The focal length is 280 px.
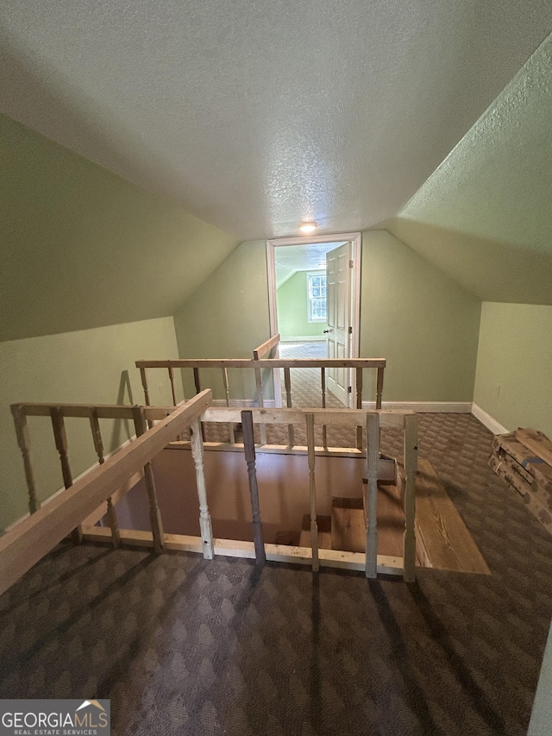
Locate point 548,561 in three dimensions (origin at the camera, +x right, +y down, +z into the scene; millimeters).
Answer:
(1406, 995, 1421)

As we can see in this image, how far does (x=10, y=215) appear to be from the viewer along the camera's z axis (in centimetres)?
119

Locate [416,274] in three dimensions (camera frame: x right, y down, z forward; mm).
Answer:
(1570, -1044, 3092)

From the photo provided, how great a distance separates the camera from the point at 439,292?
122 inches

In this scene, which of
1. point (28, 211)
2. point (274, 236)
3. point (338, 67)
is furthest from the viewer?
point (274, 236)

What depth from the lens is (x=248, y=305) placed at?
11.5 ft

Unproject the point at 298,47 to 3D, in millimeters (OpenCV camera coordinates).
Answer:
(62, -862, 744)

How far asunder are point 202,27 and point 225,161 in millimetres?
681

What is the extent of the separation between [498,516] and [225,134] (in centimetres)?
257

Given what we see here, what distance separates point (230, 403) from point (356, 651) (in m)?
3.02

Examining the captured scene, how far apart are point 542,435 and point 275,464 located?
2.01m

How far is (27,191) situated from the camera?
116cm

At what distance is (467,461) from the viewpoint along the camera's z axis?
2.37 m

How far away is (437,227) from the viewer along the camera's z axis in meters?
2.20

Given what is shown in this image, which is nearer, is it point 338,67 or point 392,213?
point 338,67

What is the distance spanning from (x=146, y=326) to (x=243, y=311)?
3.82 ft

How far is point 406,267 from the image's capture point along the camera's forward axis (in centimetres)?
310

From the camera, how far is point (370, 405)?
3461mm

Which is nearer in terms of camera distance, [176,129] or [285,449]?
[176,129]

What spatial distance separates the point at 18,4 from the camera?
60cm

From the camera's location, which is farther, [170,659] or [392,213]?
[392,213]

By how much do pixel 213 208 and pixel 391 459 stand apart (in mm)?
2460

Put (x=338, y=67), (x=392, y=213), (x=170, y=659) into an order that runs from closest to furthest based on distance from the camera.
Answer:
(x=338, y=67) < (x=170, y=659) < (x=392, y=213)
